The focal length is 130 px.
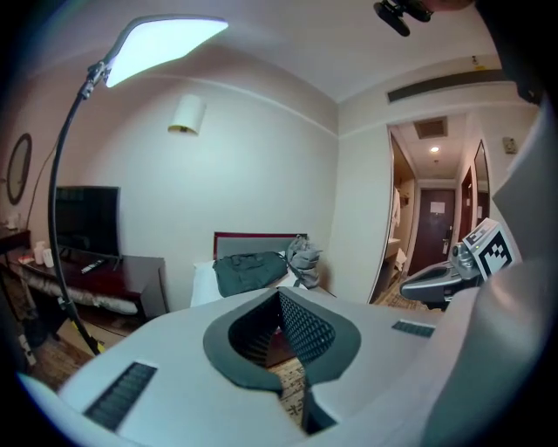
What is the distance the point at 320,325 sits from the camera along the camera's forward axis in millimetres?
56

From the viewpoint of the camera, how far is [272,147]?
109.4 centimetres

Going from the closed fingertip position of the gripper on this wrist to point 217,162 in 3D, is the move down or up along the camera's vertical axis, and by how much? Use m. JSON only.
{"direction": "up", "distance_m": 0.501}

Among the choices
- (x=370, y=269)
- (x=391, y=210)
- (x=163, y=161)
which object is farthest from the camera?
(x=370, y=269)

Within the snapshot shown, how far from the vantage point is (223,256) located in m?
0.975

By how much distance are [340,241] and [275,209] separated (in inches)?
36.08

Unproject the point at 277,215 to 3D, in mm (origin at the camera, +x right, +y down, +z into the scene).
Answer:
(34, -62, 1196)

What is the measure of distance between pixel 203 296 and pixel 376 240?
1521 millimetres

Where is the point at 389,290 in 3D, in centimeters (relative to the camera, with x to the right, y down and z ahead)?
(187.1, 110.8, 160.0)

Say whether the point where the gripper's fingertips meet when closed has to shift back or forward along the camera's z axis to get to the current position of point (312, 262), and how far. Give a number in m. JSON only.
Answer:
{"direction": "forward", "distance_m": 0.896}

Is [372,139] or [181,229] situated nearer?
[181,229]

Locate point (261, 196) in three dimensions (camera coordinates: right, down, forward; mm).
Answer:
(-100, -213, 1104)

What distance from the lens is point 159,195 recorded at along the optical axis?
754 millimetres

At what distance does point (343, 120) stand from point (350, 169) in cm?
74.5

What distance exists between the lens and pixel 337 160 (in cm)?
151.4

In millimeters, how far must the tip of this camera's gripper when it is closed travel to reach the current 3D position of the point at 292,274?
908

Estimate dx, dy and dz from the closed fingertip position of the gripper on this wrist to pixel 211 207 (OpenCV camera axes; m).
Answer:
(-0.472, -0.163, 0.820)

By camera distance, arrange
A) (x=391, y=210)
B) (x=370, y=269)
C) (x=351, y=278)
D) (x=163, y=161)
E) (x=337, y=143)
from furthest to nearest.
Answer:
1. (x=337, y=143)
2. (x=351, y=278)
3. (x=370, y=269)
4. (x=391, y=210)
5. (x=163, y=161)

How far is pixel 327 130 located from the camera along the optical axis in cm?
138.2

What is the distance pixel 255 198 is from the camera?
1.079 metres

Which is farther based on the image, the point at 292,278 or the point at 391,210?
the point at 391,210

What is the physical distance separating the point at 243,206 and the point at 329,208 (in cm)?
102.8

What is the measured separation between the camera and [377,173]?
3.643ft

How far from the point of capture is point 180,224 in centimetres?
84.2

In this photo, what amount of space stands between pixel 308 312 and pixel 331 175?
5.558 ft

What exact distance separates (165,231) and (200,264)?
0.356 meters
